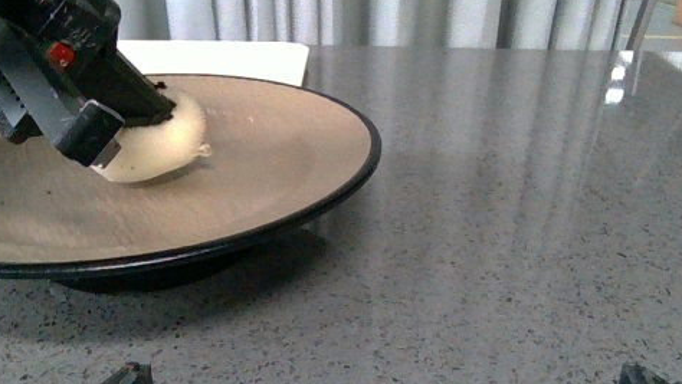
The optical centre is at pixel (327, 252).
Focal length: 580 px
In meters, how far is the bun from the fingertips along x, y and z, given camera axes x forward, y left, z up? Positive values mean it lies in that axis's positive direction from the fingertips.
0.175, 0.087, 0.074
